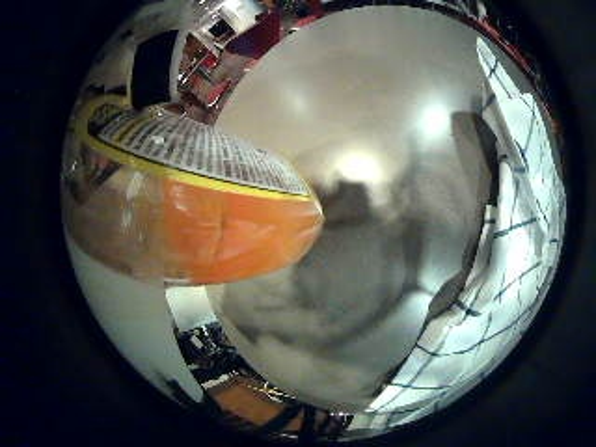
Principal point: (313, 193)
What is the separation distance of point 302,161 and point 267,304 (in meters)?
0.143

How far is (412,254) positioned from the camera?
0.258 feet

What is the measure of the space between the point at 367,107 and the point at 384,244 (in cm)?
11.8

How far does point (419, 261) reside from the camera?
75 mm

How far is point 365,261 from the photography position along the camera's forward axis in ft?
0.291

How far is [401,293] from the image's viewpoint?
74mm

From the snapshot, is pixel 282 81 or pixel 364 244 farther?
pixel 282 81

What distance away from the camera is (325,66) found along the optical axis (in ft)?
0.497

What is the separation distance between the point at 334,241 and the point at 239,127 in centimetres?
19.7

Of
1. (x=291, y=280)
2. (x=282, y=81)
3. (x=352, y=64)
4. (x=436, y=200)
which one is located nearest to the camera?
(x=436, y=200)

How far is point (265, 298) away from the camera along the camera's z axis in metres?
0.107

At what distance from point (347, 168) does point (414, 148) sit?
5.6 centimetres

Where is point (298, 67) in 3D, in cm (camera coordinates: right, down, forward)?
(-2.8, -17.8, 17.1)

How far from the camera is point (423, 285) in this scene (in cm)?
6.9

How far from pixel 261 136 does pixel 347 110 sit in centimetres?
10.1

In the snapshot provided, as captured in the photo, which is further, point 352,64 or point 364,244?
point 352,64

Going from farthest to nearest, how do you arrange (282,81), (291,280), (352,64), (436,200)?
(282,81), (352,64), (291,280), (436,200)

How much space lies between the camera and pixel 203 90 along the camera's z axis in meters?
2.145

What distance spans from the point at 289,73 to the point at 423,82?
7.13 inches

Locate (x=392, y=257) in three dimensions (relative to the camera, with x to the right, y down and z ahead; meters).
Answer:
(0.052, 0.050, 0.083)

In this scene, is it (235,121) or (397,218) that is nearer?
(397,218)

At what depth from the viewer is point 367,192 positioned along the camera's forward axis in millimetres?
100

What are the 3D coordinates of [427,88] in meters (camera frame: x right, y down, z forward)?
(0.111, -0.098, 0.097)
